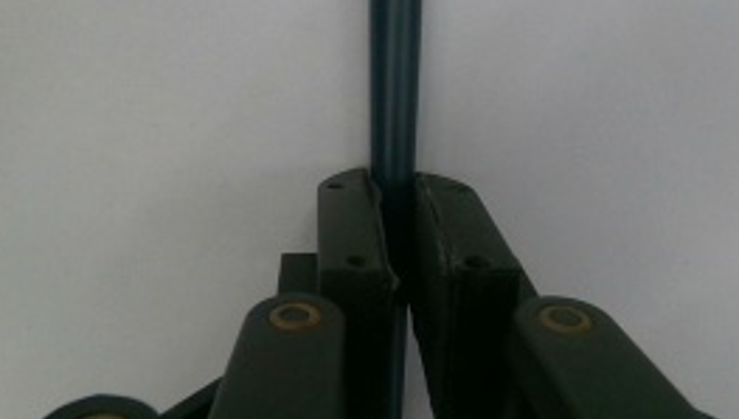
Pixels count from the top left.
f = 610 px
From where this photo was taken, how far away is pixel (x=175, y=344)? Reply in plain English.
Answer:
That's 11.1 centimetres.
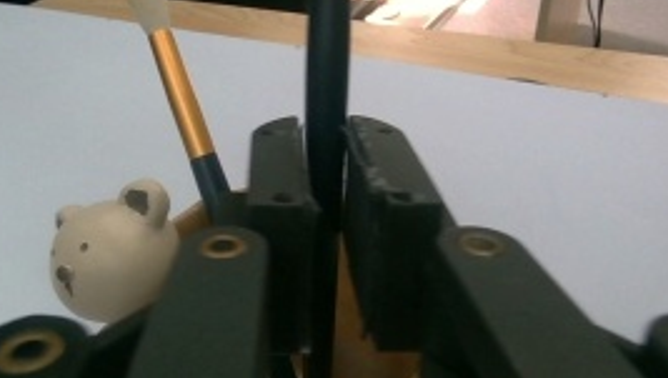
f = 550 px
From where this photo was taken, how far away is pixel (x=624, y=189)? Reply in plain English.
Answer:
That's 25.5 centimetres.
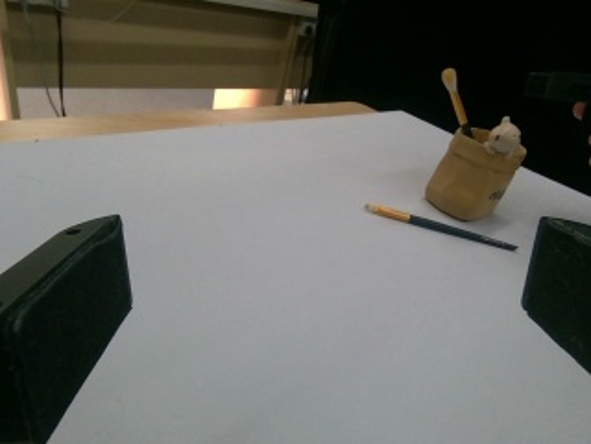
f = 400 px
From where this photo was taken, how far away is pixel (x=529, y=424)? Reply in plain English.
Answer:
That's 22.2 centimetres.
